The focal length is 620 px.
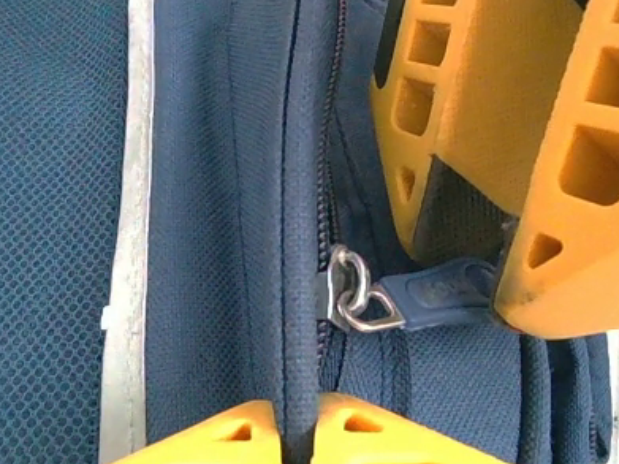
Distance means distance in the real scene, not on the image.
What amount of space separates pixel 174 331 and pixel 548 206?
0.069 metres

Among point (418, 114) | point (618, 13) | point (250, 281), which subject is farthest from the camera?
point (418, 114)

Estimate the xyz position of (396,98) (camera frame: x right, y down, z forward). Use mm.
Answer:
(17, -27, 124)

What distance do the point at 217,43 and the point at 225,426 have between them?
0.294 feet

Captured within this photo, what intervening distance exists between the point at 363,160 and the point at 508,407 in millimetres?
63

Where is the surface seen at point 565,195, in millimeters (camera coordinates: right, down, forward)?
(36, -5, 88)

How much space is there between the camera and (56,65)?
143 mm

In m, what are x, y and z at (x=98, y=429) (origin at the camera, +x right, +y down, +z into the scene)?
(-0.038, 0.036, 0.112)

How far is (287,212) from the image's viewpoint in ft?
0.310

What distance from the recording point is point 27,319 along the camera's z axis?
120mm

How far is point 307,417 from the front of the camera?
0.082 m

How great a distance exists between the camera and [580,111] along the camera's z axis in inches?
3.41

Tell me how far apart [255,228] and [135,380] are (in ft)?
0.125

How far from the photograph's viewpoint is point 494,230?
0.412ft

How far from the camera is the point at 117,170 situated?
13.0 cm

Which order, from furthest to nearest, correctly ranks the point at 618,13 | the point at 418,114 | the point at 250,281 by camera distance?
the point at 418,114 > the point at 250,281 > the point at 618,13

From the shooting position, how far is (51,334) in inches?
4.67

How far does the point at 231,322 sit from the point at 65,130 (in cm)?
6.0

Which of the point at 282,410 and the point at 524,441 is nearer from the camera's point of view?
the point at 282,410

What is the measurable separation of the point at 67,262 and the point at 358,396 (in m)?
0.064

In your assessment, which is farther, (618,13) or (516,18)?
(516,18)

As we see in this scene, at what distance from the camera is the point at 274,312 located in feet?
0.295

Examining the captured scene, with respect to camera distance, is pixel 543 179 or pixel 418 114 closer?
pixel 543 179
